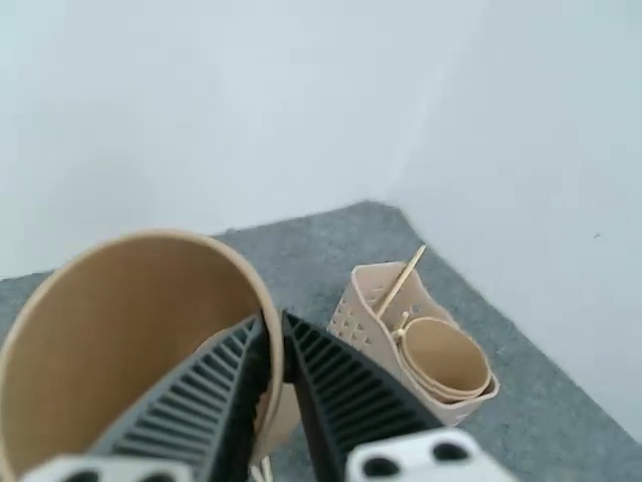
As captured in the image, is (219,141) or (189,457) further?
(219,141)

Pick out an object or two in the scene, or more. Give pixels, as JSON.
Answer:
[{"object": "chopstick", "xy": [399, 285]}, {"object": "tan paper cup", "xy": [129, 331]}]

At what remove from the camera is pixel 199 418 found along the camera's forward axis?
0.288 ft

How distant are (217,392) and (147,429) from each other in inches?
0.58

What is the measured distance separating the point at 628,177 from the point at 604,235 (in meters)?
0.083

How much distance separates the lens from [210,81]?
506 mm

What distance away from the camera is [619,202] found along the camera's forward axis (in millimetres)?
602

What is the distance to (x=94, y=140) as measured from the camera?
473 millimetres

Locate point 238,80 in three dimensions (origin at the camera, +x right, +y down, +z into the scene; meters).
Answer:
(-0.083, -0.177, 0.526)

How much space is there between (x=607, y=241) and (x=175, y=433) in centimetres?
68.5

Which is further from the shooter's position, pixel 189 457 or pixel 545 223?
pixel 545 223

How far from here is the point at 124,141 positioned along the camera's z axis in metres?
0.491

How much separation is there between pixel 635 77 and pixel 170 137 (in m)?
0.567

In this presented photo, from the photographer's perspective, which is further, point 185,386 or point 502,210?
point 502,210

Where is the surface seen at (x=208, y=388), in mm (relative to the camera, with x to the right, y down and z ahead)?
(-21, 31, 94)

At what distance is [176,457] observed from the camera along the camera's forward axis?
0.261 ft

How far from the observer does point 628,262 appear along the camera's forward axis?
1.965ft

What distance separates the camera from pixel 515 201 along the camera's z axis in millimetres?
715
